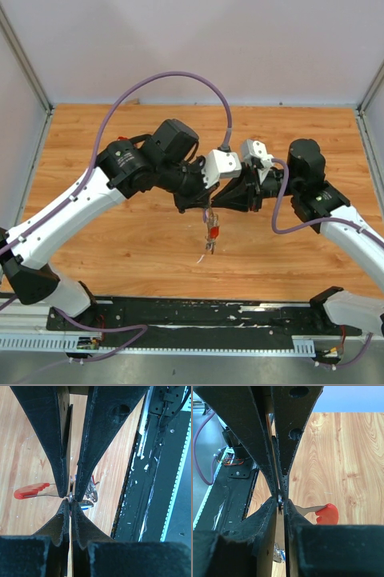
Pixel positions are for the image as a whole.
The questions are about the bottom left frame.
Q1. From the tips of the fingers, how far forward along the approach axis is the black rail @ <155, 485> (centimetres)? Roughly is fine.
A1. 18 cm

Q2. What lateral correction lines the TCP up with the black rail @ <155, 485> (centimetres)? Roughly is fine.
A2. Right by 21 cm

